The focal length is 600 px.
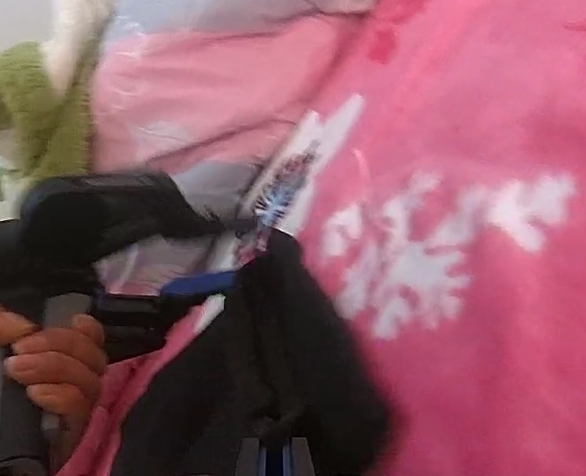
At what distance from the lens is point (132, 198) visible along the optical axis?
305 millimetres

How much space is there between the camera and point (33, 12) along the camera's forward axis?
2.376 meters

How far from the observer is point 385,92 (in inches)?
16.23

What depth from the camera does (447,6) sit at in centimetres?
39.1

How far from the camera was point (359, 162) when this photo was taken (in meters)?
0.349

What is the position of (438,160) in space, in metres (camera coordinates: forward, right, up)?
(0.252, 0.061, 0.033)

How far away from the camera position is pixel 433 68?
1.109ft

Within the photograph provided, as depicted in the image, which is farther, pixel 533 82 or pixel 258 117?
pixel 258 117

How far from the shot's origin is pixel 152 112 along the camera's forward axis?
1.835ft

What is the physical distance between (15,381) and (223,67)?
38.6 centimetres

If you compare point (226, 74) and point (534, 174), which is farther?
point (226, 74)

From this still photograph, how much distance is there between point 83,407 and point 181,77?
0.369 metres

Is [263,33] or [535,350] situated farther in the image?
[263,33]

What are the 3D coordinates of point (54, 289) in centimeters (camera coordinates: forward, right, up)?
(29.8, -12.3, -2.5)

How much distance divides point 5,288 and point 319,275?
0.158 m

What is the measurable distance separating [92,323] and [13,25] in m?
2.561

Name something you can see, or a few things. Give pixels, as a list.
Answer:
- black garment (282, 336)

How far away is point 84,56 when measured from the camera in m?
0.583
